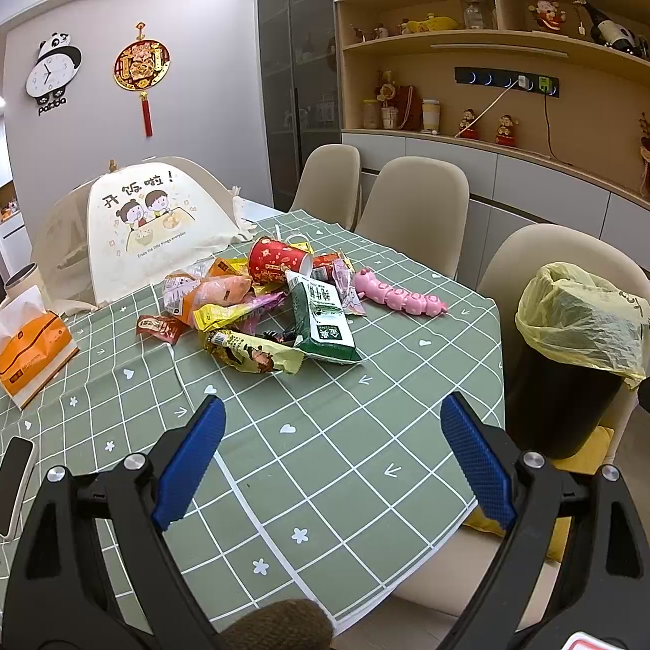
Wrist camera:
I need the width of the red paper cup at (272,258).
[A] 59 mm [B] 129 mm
[A] 59 mm
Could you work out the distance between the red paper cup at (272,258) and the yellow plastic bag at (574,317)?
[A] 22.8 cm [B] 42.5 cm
[B] 42.5 cm
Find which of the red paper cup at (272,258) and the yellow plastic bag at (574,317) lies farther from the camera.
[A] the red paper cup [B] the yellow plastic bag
[A] the red paper cup
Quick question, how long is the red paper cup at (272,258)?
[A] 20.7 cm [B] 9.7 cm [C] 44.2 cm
[B] 9.7 cm
